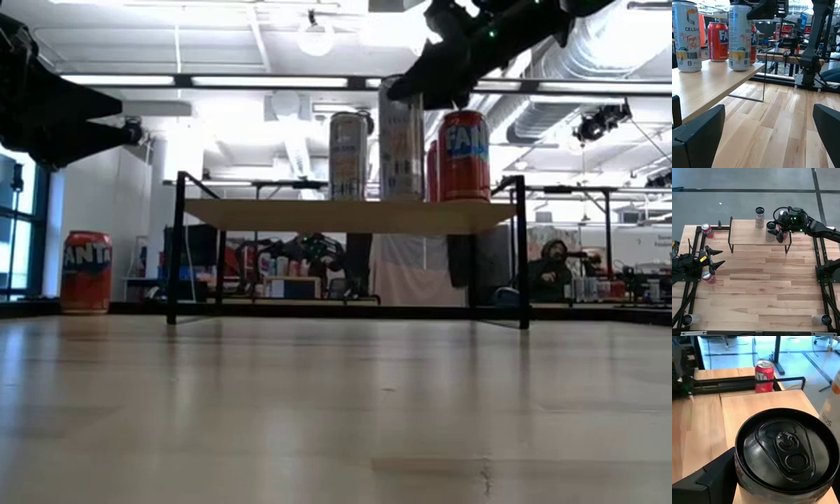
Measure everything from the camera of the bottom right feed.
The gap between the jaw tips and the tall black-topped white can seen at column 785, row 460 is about 30 millimetres.
